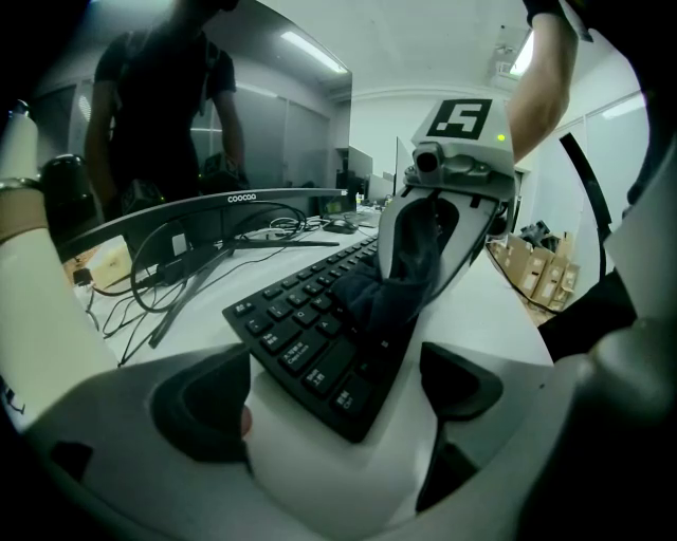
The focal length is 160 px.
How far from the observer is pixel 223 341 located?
0.346 feet

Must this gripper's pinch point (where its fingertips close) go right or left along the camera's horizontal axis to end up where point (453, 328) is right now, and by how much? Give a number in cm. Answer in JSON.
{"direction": "right", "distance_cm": 9.8}

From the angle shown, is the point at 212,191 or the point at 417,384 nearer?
the point at 417,384

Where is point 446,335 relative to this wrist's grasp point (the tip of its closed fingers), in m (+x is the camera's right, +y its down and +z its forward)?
(0.087, 0.005, 0.010)

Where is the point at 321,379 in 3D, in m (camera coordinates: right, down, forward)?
(-0.012, 0.070, 0.089)

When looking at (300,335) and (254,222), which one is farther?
(254,222)

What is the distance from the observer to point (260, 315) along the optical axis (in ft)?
0.385

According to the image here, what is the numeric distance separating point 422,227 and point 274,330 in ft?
0.515

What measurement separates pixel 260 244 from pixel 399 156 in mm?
897

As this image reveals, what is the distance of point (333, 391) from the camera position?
8.5 centimetres

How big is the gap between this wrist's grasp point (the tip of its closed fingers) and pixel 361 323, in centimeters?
1.6

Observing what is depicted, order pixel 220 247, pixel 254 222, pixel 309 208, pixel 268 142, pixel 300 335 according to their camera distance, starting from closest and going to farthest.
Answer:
pixel 300 335 < pixel 268 142 < pixel 220 247 < pixel 254 222 < pixel 309 208

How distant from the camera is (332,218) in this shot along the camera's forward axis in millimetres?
575

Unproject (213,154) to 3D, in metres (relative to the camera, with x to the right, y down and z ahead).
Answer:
(-0.153, -0.139, 0.136)

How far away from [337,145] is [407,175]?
287 millimetres

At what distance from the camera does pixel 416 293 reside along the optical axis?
84 mm

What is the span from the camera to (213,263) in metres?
0.199

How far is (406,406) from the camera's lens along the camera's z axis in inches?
2.86

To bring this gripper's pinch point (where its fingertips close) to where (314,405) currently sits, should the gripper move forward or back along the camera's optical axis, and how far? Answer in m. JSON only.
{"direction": "back", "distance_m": 0.032}

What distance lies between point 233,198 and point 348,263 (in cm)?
17.5

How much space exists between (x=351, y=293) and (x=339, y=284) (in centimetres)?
1.8

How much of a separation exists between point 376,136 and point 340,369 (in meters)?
2.923

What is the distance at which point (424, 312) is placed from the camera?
14.8 cm

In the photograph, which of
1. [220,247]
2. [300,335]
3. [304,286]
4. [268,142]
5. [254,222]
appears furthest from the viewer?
[254,222]

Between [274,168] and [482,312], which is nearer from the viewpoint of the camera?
[482,312]

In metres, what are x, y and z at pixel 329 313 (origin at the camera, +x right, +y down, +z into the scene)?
(-0.009, 0.036, 0.126)

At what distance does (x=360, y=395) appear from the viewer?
0.276ft
